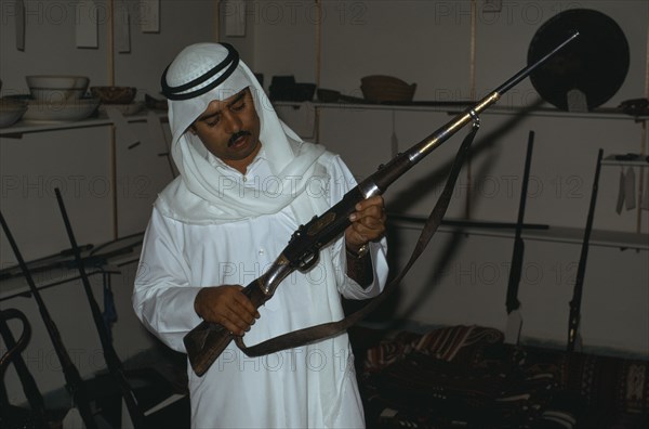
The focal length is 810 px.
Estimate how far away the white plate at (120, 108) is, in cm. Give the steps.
Endpoints: (98, 110), (142, 107)
True size ≈ 19.3 cm
Size in pixels = √((142 − 98)² + (110 − 107)²) = 44 px
Depth = focal length × true size / size in pixels = 810 × 19.3 / 44 = 355.3 cm
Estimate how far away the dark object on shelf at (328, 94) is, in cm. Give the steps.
Endpoints: (316, 93), (341, 96)
True size ≈ 13.8 cm
Size in pixels = √((341 − 316)² + (96 − 93)²) = 25 px
Depth = focal length × true size / size in pixels = 810 × 13.8 / 25 = 447.1 cm
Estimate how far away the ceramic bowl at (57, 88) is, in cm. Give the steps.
Endpoints: (26, 84), (89, 84)
True size ≈ 23.8 cm
Size in pixels = 89 − 26 = 63 px
Depth = focal length × true size / size in pixels = 810 × 23.8 / 63 = 306.0 cm
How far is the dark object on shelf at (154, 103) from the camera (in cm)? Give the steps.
Endpoints: (144, 100), (167, 106)
True size ≈ 11.5 cm
Size in pixels = √((167 − 144)² + (106 − 100)²) = 24 px
Depth = focal length × true size / size in pixels = 810 × 11.5 / 24 = 388.1 cm
